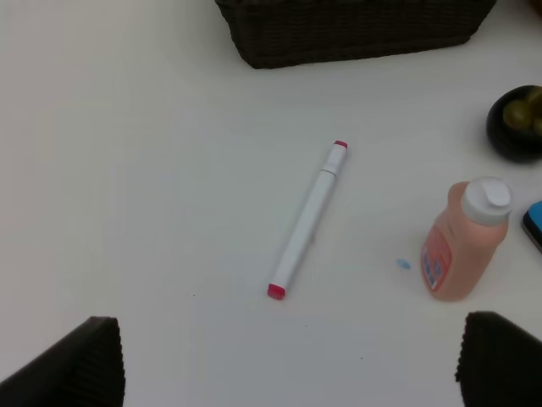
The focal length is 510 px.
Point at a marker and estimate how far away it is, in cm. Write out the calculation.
Position in the image: (309, 222)
Edges: (299, 216), (318, 224)
Size in pixels = sqrt((318 - 299)**2 + (224 - 216)**2) = 21 px
Real size ~ 1.6 cm
Depth = focal length * real size / size in pixels = 510 * 1.6 / 21 = 38.9 cm
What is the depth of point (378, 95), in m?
0.481
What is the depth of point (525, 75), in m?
0.495
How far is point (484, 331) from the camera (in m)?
0.102
